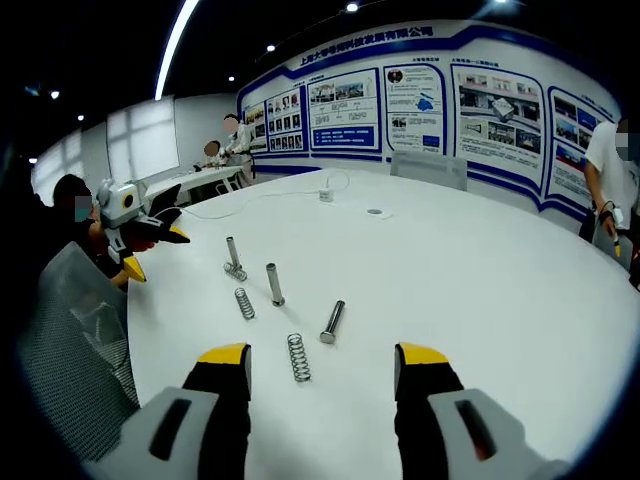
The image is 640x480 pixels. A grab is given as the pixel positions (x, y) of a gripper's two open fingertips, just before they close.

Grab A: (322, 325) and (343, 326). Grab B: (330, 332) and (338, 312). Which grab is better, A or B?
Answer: A

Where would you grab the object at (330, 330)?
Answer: [[321, 320], [348, 323]]

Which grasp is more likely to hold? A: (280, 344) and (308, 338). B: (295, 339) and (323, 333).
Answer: A

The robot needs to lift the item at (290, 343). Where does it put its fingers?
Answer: [[278, 352], [314, 344]]

